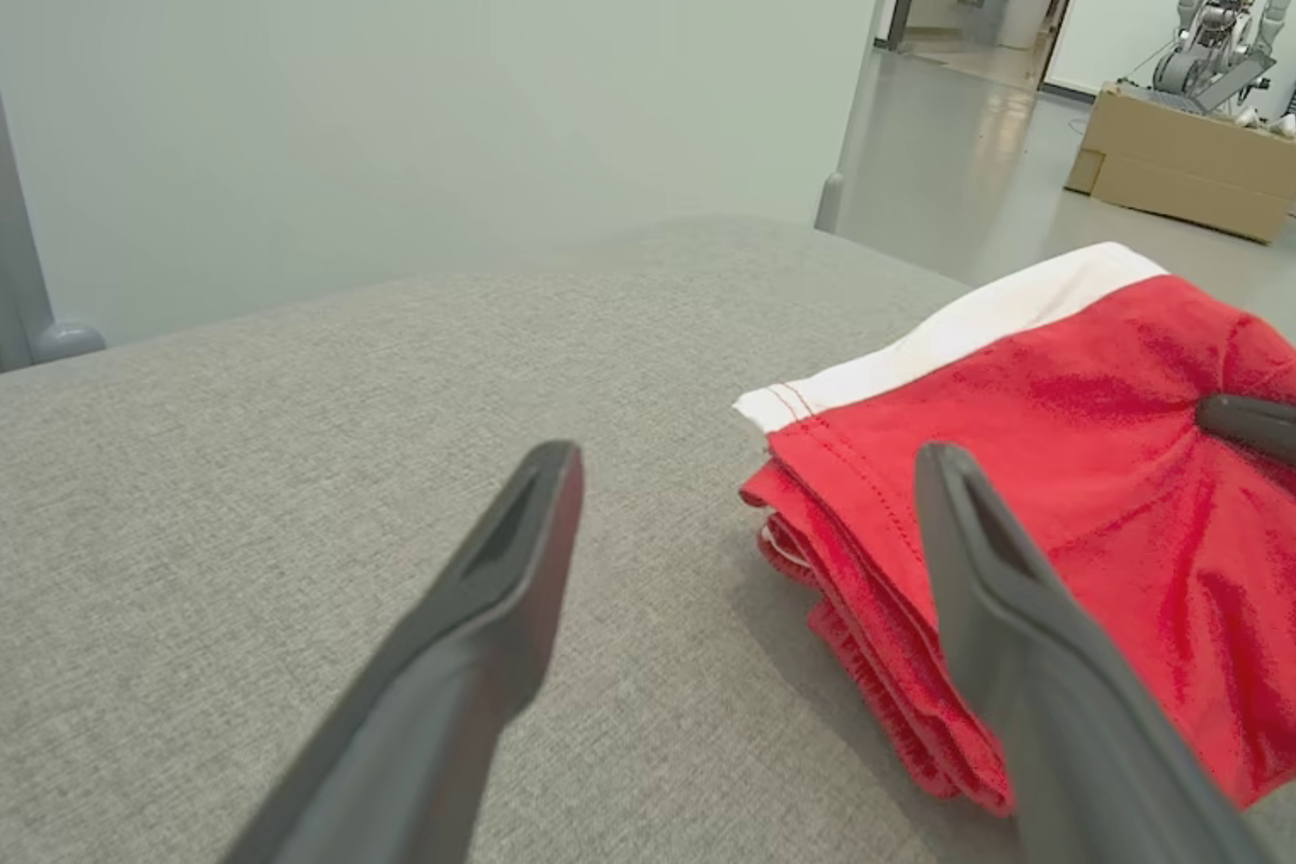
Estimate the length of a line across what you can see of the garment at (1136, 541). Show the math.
Actual span: about 15.3 cm
Edges: (1016, 274), (1253, 799)
Apparent span = sqrt((1253 - 1016)^2 + (799 - 274)^2) = 576 px
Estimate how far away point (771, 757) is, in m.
0.203
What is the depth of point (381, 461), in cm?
26.9
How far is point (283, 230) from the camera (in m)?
0.637
